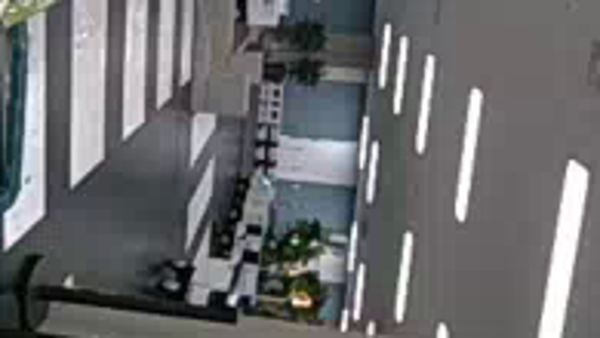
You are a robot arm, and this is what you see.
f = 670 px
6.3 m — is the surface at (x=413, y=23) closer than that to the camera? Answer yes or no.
No
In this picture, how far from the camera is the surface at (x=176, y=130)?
5.88 m
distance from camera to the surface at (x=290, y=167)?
15.36 m
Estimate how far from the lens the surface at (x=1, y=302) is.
2.39 m
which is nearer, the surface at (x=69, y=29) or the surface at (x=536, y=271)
The surface at (x=69, y=29)
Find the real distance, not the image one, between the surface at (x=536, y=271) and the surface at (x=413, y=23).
5.84 m
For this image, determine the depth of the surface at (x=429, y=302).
7.83 m
